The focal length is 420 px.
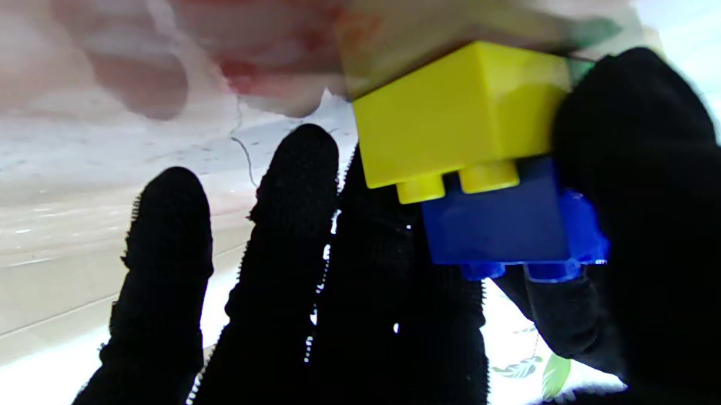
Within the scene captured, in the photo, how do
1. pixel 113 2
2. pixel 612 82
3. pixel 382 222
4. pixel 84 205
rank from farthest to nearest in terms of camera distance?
pixel 84 205, pixel 382 222, pixel 612 82, pixel 113 2

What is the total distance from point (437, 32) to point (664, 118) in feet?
0.127

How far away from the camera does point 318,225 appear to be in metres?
0.091

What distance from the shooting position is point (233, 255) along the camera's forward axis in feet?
1.635

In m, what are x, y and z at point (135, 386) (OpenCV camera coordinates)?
(-0.048, 0.039, 0.087)

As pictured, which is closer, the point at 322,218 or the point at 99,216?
the point at 322,218

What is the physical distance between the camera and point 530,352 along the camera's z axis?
87.1cm

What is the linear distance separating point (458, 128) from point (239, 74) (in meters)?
0.038

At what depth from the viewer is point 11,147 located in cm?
7.3

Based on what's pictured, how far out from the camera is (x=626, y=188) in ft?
0.215

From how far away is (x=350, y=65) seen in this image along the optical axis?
0.071 m

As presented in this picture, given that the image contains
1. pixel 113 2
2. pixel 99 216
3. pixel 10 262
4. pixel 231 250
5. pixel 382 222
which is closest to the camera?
pixel 113 2

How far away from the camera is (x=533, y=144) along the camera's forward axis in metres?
0.076

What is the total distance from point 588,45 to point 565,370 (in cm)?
100.5

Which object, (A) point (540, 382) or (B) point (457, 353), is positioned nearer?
(B) point (457, 353)

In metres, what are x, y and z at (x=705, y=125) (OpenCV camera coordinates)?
(0.056, -0.012, 0.071)

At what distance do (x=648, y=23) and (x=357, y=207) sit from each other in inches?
2.64

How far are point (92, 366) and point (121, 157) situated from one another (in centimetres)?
38.4

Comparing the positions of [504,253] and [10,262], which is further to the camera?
[10,262]

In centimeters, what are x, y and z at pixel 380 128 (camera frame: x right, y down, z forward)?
(0.4, -1.5, 8.5)

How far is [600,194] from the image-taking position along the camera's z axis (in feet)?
0.226

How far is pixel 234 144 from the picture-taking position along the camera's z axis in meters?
0.104
